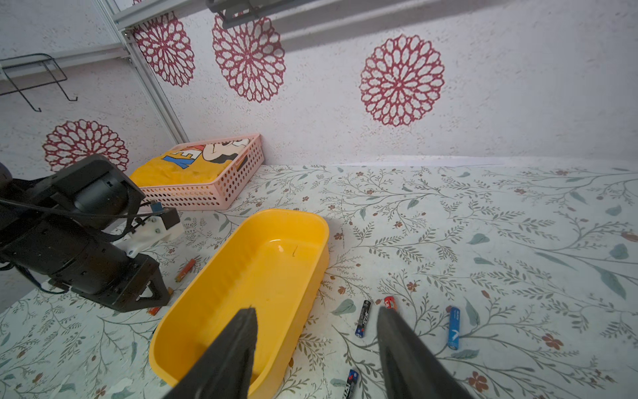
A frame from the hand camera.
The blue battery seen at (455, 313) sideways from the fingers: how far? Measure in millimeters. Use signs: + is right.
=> 162
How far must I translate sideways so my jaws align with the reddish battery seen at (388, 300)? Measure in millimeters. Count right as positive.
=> 92
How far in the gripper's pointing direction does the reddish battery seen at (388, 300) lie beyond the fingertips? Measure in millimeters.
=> 140
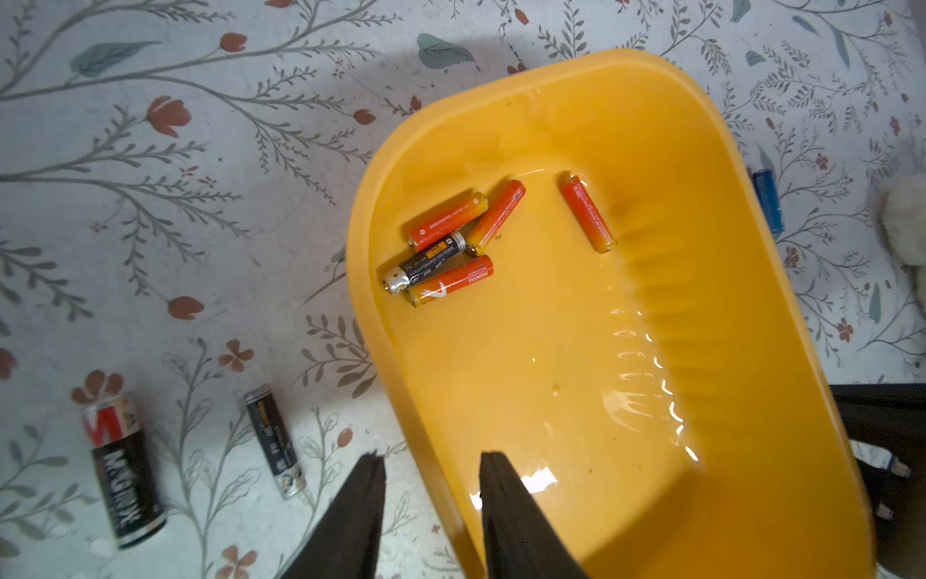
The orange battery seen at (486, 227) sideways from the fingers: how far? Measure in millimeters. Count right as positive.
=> 22
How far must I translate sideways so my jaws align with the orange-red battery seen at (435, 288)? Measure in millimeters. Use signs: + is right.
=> -3
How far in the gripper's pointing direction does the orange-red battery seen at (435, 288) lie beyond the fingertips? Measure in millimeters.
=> 71
